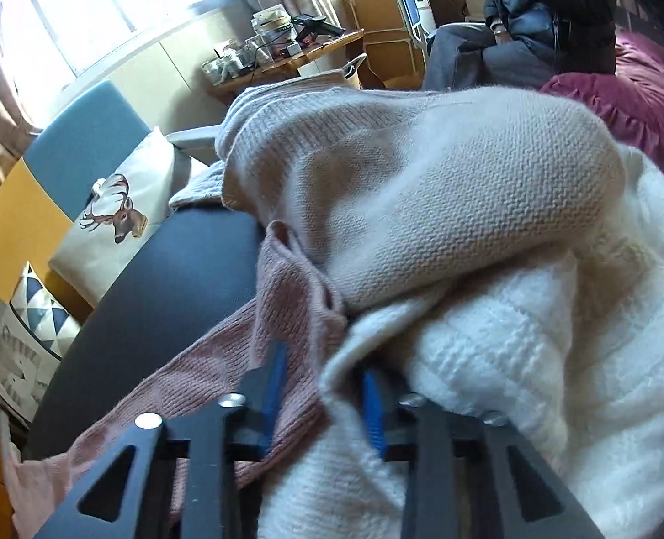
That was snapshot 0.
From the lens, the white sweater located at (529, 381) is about 5.9 centimetres away.
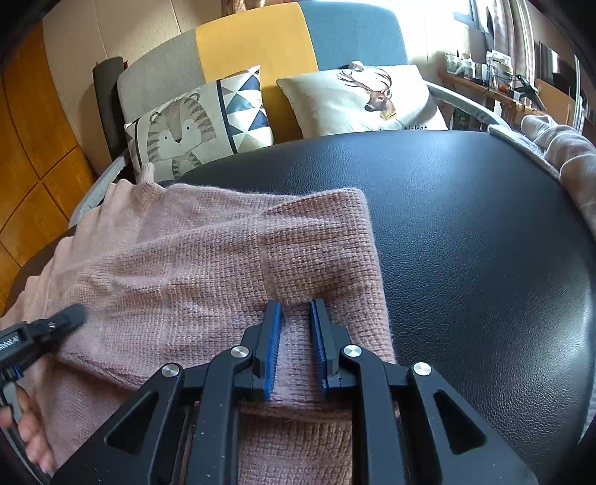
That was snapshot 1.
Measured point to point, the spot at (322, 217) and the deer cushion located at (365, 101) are 59.1 centimetres apart.
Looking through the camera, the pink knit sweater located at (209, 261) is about 14.5 centimetres away.
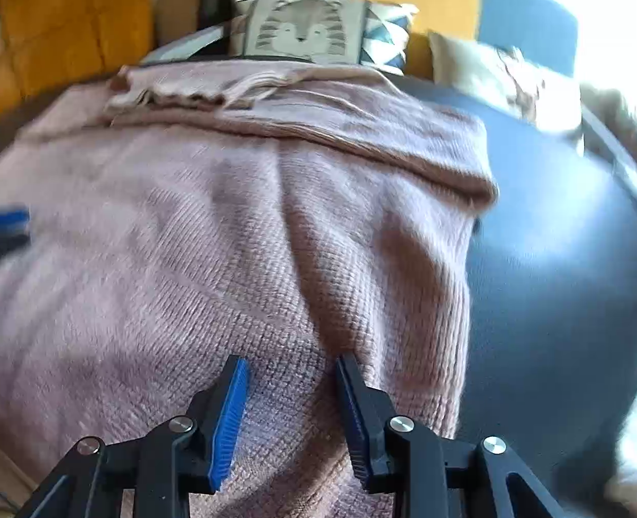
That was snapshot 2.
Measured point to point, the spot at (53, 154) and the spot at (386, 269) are 34.3 centimetres apart.
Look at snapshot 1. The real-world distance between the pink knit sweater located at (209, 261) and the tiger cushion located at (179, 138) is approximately 64.0 centimetres.
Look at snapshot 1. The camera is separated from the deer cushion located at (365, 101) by 53.6 centimetres.
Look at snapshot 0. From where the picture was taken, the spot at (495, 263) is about 8.2 centimetres away.
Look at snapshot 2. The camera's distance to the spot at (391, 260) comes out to 15.6 centimetres.
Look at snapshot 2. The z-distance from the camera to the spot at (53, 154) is 23.3 centimetres.
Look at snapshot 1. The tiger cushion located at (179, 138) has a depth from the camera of 58.7 centimetres.
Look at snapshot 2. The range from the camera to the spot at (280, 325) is 13.1 centimetres.
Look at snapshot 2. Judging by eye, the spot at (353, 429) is 8.2 centimetres from the camera.
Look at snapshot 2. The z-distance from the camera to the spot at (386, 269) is 15.3 centimetres.
